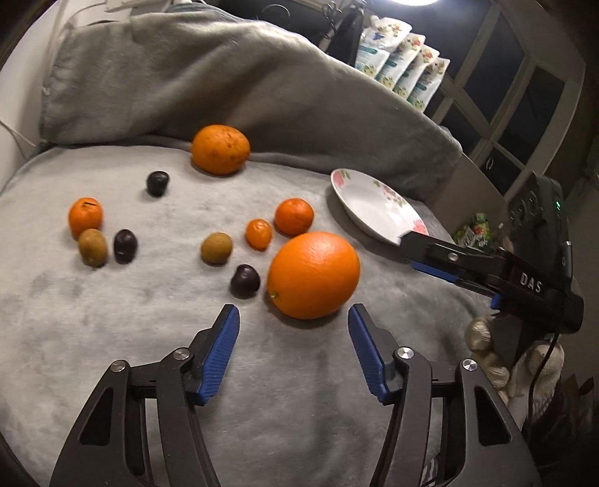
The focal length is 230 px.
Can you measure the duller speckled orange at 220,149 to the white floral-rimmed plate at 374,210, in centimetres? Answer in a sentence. The distance is about 25.0 cm.
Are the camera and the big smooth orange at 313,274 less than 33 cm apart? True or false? true
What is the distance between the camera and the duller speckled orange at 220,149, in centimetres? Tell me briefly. Looks like 23.8 cm.
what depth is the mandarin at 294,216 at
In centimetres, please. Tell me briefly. About 22.6 cm.
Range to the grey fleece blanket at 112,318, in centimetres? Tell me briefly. Estimated at 11.4 cm.
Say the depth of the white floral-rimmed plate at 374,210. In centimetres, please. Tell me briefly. 35.5 cm from the camera.
